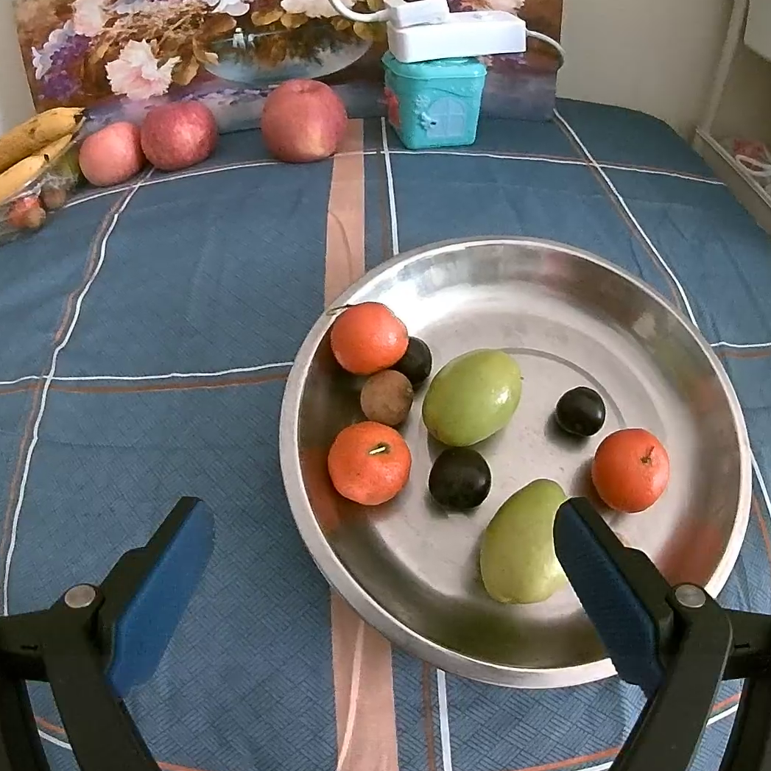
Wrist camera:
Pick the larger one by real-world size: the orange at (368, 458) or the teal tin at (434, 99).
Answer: The teal tin
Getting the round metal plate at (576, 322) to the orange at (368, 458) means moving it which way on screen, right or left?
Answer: Left
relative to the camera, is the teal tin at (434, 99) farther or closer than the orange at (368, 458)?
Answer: Farther
